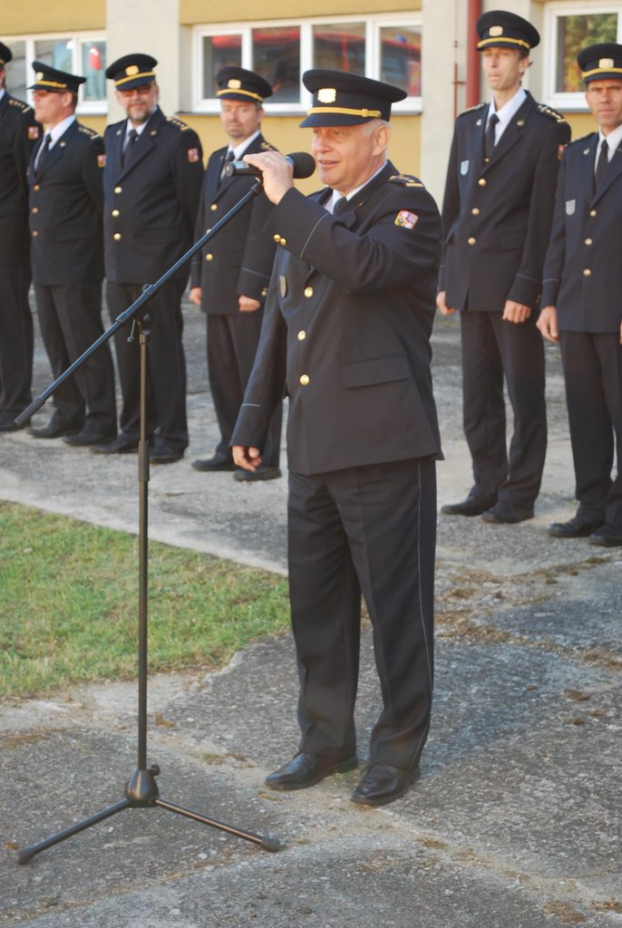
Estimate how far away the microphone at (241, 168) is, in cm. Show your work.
Opposite edges: (225, 166), (315, 166)
Actual size parallel to the image plane ~ 22.5 cm
Size in the image = 315 - 225 = 90 px
Focal length ~ 2390 px
Distance = focal length * actual size / size in the image = 2390 * 22.5 / 90 = 597.5 cm
